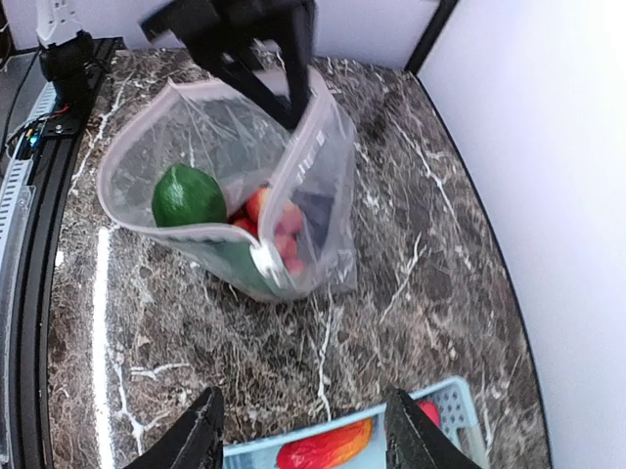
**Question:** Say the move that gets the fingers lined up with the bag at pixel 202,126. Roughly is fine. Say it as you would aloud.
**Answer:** Eight centimetres to the left / six centimetres up.

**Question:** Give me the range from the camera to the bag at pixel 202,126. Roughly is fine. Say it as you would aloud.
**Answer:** Twenty-six centimetres.

